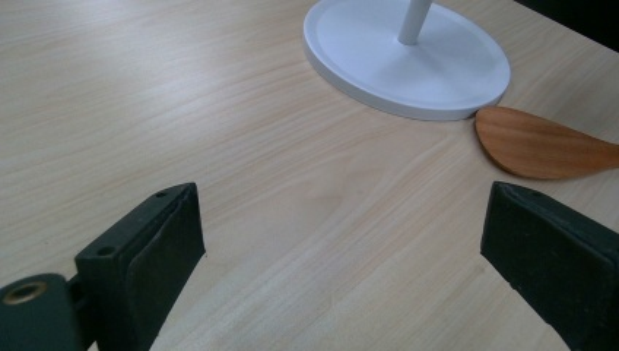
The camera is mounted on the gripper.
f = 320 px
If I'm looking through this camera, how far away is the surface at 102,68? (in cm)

25.1

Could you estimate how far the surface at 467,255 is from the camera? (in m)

0.191

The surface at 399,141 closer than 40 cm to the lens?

yep

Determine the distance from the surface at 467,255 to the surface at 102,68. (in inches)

11.8

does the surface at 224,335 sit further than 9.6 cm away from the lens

yep

